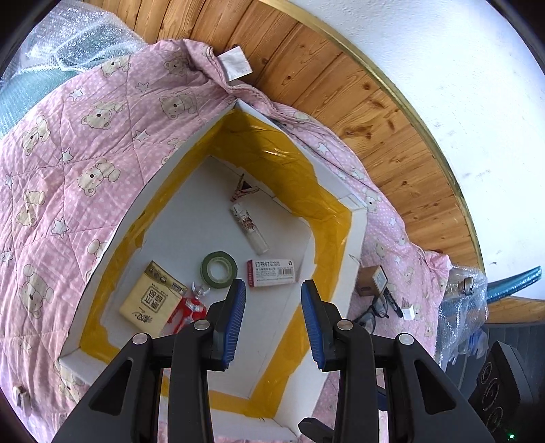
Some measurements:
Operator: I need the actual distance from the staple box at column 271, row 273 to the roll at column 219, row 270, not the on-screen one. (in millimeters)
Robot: 72 millimeters
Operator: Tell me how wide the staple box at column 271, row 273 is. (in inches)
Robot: 1.4 inches
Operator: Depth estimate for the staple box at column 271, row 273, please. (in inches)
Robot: 11.2 inches
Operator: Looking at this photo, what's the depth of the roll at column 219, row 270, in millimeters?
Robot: 259 millimeters
